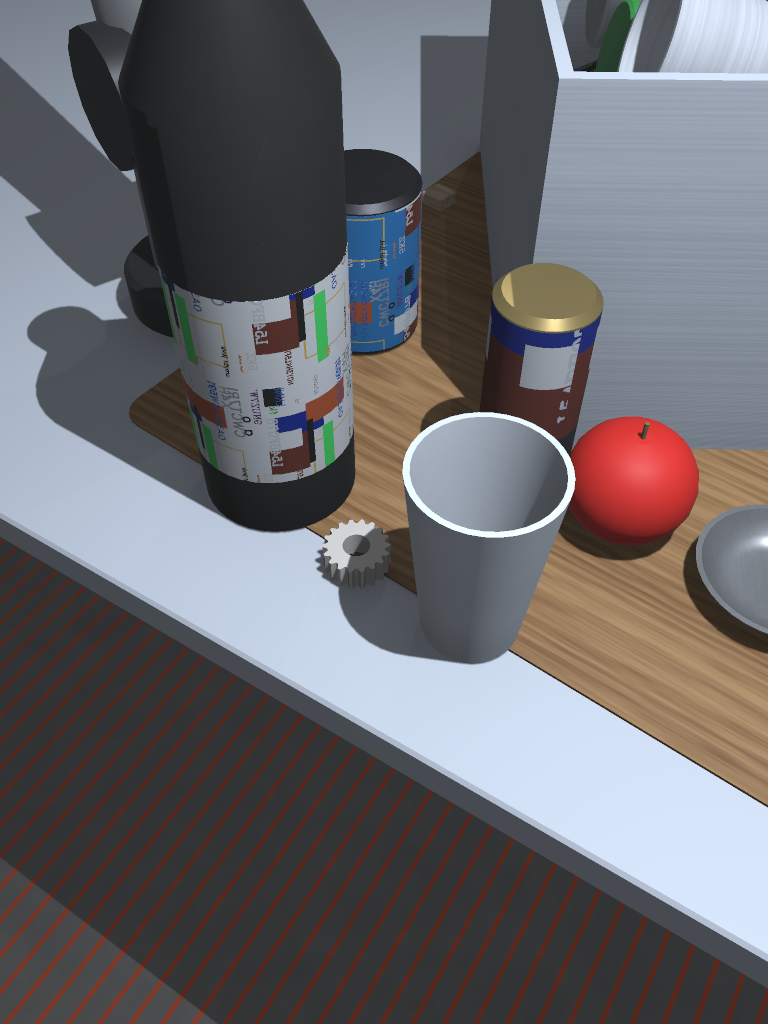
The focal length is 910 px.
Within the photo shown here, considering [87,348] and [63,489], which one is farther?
[87,348]

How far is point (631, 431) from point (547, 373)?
64mm

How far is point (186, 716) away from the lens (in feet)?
4.77

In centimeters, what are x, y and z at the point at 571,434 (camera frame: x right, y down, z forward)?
(9.9, -4.1, 48.0)

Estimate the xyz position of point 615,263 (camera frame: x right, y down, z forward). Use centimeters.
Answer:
(11.6, -12.4, 45.3)

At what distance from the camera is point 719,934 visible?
372 mm

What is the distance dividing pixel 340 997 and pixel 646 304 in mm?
1051

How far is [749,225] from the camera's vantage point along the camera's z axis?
435mm

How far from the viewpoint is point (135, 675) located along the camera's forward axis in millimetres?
1504

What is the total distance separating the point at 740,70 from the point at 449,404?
0.24m

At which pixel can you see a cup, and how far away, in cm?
(487, 495), 43.7 cm

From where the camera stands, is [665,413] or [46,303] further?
[46,303]

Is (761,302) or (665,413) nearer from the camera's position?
(761,302)

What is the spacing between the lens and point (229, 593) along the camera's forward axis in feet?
1.58

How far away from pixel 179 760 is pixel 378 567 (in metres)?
1.04

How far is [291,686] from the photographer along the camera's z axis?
0.45 meters

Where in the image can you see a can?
[541, 346]

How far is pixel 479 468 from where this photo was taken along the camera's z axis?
0.43 m

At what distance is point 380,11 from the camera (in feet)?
3.27
